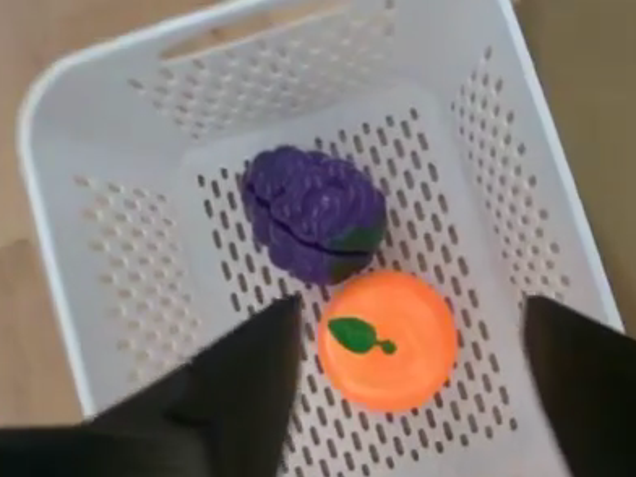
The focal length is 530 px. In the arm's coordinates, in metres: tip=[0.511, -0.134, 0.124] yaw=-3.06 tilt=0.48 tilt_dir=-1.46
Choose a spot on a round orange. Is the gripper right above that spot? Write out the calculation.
Round orange: pixel (388, 341)
Spot straight below the gripper: (405, 314)
Error right in the image ≈ -0.007 m
Error up in the image ≈ -0.009 m
Image right, in the arm's axes = (cos(yaw), sin(yaw)) = (cos(-3.06), sin(-3.06)) = (-0.997, -0.082)
Image up, in the arm's axes = (-sin(yaw), cos(yaw)) = (0.082, -0.997)
Move = error right × image right + error up × image up = -0.007 × (-0.997, -0.082) + (-0.009) × (0.082, -0.997) = (0.006, 0.010) m
Target = tip + move = (0.511, -0.134) + (0.006, 0.010) = (0.517, -0.124) m
Length of the move = √(0.006² + 0.010²) = 0.012 m
Lined up (within 0.02 m)? 0.012 < 0.02, so yes
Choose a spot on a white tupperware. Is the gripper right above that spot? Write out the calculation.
White tupperware: pixel (75, 244)
Spot straight below the gripper: (405, 314)
Error right in the image ≈ -0.100 m
Error up in the image ≈ 0.021 m
Image right, in the arm's axes = (cos(yaw), sin(yaw)) = (cos(-3.06), sin(-3.06)) = (-0.997, -0.082)
Image up, in the arm's axes = (-sin(yaw), cos(yaw)) = (0.082, -0.997)
Move = error right × image right + error up × image up = -0.100 × (-0.997, -0.082) + 0.021 × (0.082, -0.997) = (0.101, -0.013) m
Target = tip + move = (0.511, -0.134) + (0.101, -0.013) = (0.612, -0.147) m
Length of the move = √(0.101² + (-0.013)²) = 0.102 m
Lined up (within 0.02 m)? 0.102 ≥ 0.02, so no
